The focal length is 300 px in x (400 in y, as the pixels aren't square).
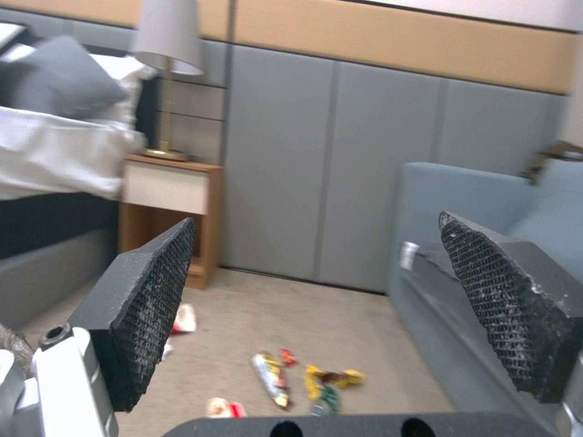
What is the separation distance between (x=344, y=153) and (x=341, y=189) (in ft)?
0.455

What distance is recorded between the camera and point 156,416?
67.8cm

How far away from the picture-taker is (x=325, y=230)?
61.38 inches

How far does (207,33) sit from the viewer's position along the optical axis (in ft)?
4.935

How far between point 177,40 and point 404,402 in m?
1.420

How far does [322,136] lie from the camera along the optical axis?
1480mm

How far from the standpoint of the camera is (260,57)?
4.774ft

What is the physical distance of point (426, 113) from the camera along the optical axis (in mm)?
1437

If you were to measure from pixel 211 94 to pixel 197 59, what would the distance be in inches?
5.76

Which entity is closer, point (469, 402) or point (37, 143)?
point (469, 402)

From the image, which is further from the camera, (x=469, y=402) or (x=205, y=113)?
(x=205, y=113)

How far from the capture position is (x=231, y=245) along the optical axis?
159.6 centimetres

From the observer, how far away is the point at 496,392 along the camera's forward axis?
610mm

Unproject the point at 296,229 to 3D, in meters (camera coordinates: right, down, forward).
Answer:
(0.027, 0.048, 1.574)

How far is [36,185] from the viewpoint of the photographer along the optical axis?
0.931 metres

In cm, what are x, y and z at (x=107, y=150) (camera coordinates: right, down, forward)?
(-79.8, -21.7, 127.7)

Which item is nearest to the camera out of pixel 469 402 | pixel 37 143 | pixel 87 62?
pixel 469 402

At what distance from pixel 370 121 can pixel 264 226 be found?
0.674 metres

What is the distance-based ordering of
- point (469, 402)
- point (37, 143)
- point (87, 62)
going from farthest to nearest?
point (87, 62), point (37, 143), point (469, 402)

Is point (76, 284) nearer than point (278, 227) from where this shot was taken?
Yes

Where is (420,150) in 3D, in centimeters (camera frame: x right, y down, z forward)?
(63.9, -24.6, 146.0)

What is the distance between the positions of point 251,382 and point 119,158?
3.319 feet

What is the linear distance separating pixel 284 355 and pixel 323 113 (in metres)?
0.907
